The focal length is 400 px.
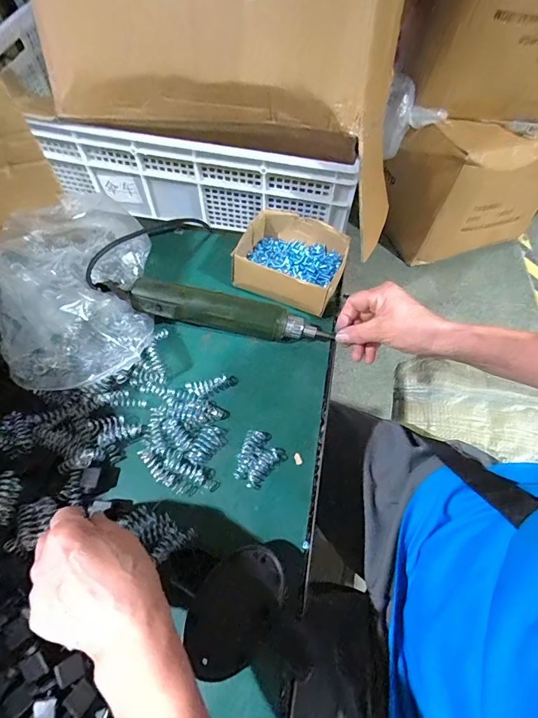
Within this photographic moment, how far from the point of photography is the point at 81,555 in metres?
0.27

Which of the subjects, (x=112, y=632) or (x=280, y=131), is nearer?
(x=112, y=632)

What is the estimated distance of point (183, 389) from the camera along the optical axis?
1.484 ft

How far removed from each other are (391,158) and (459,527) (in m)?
1.14

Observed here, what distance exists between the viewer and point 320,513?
54.4 cm

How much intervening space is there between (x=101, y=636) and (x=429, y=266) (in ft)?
4.72

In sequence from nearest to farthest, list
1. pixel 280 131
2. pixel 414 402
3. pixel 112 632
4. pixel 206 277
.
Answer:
pixel 112 632 < pixel 206 277 < pixel 414 402 < pixel 280 131

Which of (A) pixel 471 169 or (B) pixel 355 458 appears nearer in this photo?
(B) pixel 355 458

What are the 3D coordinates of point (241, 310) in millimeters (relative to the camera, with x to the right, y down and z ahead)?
(-32, -56, 463)

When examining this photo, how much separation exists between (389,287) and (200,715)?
382 millimetres

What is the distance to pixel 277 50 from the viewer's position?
86.6cm

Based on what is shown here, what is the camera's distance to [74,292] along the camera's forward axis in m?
0.44

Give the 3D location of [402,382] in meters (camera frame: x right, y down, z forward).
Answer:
(0.214, 0.038, 0.646)

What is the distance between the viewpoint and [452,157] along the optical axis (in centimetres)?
115.7

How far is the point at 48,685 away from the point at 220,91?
0.87 m

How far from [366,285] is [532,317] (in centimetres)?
54.8

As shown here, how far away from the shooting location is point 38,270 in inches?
17.73

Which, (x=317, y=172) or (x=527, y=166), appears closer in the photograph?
(x=317, y=172)

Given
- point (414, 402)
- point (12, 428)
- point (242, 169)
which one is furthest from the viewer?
point (242, 169)

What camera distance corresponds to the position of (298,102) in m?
0.71

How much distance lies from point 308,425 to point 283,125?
1.999 feet

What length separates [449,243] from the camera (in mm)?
1335

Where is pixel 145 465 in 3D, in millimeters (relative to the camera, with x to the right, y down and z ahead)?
(-125, 108, 408)
